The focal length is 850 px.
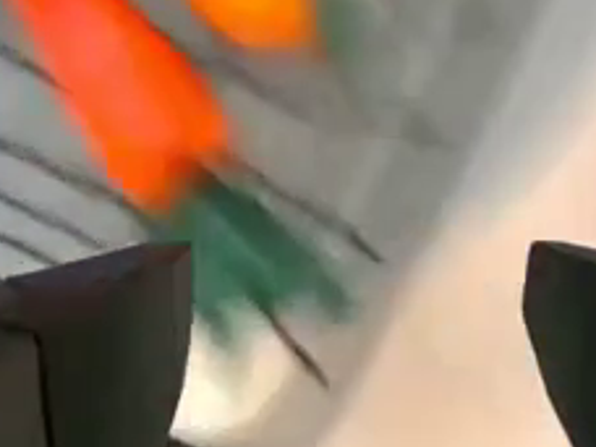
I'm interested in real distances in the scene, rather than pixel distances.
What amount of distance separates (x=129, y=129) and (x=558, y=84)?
5.58 inches

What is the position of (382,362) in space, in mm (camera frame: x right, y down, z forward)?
(27, 44, 278)

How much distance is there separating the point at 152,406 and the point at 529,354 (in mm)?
214

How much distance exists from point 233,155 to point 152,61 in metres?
0.040

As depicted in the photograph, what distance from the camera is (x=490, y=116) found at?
27.8 cm

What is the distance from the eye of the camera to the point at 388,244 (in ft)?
0.896

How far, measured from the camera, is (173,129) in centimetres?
26.0

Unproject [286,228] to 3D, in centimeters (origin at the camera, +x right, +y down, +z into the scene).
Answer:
(-0.4, 0.1, 28.0)

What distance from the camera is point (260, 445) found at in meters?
0.274

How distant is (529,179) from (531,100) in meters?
0.026

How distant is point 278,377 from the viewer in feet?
0.912

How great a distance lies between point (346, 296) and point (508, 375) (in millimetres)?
57

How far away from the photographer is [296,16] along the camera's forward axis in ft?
0.889

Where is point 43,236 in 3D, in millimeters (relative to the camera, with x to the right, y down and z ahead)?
(-82, 4, 273)

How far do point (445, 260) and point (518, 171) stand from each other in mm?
38

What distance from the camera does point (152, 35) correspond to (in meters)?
0.266

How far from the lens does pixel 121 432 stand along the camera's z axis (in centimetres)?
8.0

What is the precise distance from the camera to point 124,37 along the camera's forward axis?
0.260 metres
